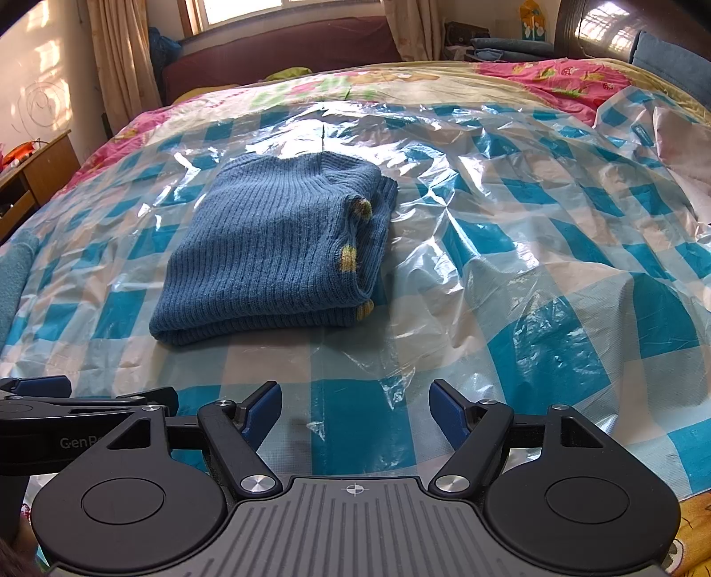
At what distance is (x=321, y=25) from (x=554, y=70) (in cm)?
160.9

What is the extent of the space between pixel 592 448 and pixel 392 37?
2.268m

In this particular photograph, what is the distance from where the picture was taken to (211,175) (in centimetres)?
42.4

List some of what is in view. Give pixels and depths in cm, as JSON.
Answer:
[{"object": "blue-and-white plastic sheet", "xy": [533, 266], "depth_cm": 17.7}, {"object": "dark sofa", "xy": [285, 49], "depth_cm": 159.4}, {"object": "pink floral bedspread", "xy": [556, 76], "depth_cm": 60.9}, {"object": "sweater", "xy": [276, 253], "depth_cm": 20.6}]

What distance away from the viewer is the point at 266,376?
193 mm

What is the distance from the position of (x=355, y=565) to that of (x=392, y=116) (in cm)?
54.1

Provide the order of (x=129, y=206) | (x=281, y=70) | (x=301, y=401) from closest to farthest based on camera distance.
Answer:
(x=301, y=401) < (x=129, y=206) < (x=281, y=70)

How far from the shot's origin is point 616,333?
0.445ft

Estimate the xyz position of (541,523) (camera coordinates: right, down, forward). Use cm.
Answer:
(3.2, 3.8, 4.2)

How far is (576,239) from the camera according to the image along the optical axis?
225 mm

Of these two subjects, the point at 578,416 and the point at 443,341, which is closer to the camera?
the point at 578,416

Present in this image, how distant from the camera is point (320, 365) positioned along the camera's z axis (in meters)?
0.196

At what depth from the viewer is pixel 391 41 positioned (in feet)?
5.127

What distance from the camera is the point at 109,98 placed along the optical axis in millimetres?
1484

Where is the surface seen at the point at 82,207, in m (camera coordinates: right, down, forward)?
(-0.487, -0.176, 0.420)

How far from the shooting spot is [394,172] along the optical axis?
35.5 centimetres

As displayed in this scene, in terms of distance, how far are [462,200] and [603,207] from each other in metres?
0.195

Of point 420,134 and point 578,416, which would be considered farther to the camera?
point 420,134
